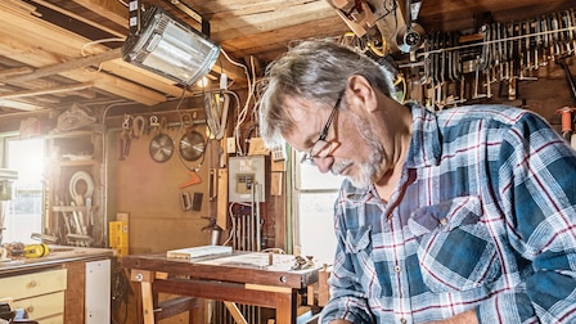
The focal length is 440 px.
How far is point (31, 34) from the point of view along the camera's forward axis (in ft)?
11.2

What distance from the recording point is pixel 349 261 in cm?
169

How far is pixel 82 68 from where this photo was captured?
13.5ft

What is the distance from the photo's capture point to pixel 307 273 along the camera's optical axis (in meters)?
2.99

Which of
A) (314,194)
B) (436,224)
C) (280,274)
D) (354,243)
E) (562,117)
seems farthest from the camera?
(314,194)

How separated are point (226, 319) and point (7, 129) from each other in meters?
4.46

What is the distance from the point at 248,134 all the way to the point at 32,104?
320cm

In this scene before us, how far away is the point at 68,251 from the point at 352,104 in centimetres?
464

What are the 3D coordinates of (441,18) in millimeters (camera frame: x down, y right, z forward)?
(-1151, 1217, 3793)

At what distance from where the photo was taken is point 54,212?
575 centimetres

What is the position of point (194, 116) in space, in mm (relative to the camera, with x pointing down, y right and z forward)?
(-526, -1113, 5107)

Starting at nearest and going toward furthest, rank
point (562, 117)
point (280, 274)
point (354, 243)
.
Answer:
point (354, 243) < point (280, 274) < point (562, 117)

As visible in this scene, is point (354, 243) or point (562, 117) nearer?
point (354, 243)

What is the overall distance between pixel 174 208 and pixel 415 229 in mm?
4134

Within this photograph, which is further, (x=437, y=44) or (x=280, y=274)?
(x=437, y=44)

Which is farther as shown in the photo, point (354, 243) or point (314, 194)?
point (314, 194)

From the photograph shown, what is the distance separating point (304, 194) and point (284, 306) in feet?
5.95

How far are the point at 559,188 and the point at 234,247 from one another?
384cm

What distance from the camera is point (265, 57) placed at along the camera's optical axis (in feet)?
15.4

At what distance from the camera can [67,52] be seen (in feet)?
12.7

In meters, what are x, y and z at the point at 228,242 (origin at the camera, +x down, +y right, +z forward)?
(0.88, -0.67, 4.72)

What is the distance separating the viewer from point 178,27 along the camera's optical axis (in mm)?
3059

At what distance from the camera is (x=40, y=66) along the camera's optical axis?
13.7 ft
